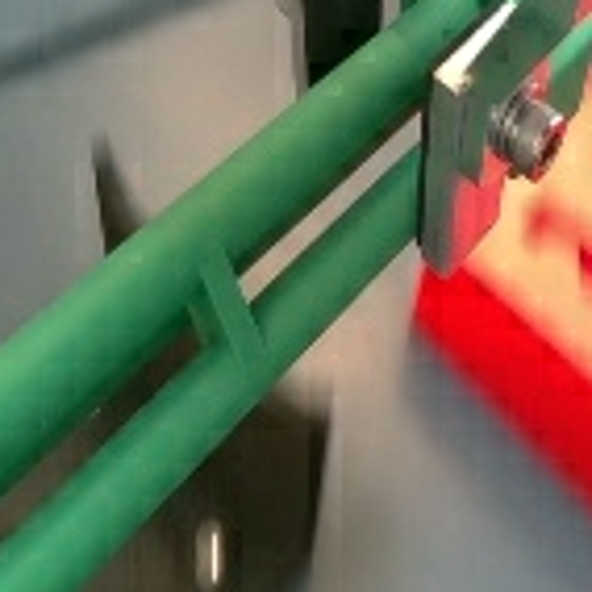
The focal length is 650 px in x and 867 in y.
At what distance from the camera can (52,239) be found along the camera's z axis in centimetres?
32.9

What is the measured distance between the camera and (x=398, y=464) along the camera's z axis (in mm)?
274

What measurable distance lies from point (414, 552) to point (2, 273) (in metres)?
0.210

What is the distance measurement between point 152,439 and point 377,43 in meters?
0.075

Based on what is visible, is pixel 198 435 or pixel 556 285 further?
pixel 556 285

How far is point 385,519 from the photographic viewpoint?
10.23 inches

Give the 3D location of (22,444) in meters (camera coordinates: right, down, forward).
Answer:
(-0.043, 0.018, 0.107)

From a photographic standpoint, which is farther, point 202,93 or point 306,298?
point 202,93

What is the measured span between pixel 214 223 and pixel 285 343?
2.2 cm

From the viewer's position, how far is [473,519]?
0.262 metres

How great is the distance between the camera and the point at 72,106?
38.7 centimetres

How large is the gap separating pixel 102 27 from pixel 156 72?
0.047 metres

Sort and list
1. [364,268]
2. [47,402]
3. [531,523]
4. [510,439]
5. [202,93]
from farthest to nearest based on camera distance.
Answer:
[202,93] → [510,439] → [531,523] → [364,268] → [47,402]

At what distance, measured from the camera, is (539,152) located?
0.113 m

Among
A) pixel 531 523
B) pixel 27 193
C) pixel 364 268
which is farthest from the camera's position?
pixel 27 193

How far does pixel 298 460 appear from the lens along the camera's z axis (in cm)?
21.3

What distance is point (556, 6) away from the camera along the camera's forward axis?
0.109m

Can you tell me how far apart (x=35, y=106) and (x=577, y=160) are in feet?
0.977

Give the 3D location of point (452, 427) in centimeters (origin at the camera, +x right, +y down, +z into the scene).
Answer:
(7.0, 4.4, 28.5)

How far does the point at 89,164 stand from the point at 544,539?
267mm

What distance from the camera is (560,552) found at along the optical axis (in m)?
0.256

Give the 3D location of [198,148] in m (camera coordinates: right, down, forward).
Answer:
(-0.054, -0.063, 0.375)

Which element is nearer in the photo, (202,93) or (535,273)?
(535,273)
